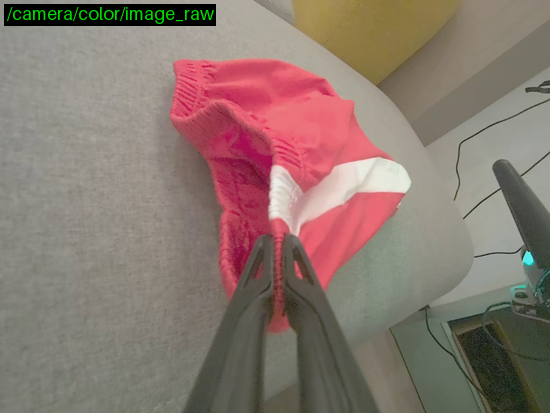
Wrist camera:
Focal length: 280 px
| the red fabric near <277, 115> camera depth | 18.7 cm |
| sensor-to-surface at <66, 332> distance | 12.0 cm |
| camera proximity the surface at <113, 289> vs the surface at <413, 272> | The surface at <113, 289> |
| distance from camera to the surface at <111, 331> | 13.1 cm |
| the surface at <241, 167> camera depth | 17.0 cm |
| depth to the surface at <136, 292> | 14.1 cm |
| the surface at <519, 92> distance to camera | 79.4 cm |
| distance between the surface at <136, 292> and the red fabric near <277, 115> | 13.5 cm |
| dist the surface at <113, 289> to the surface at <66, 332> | 2.4 cm |
